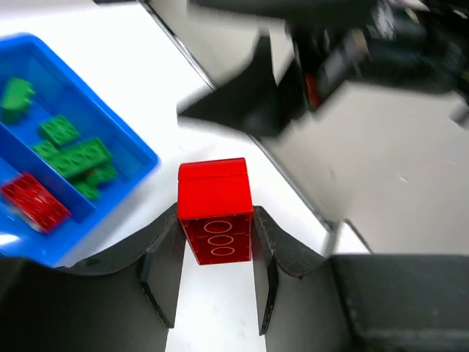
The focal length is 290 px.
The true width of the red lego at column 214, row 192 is 32 millimetres.
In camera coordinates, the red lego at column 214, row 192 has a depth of 127 millimetres.
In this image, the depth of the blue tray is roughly 320 millimetres.
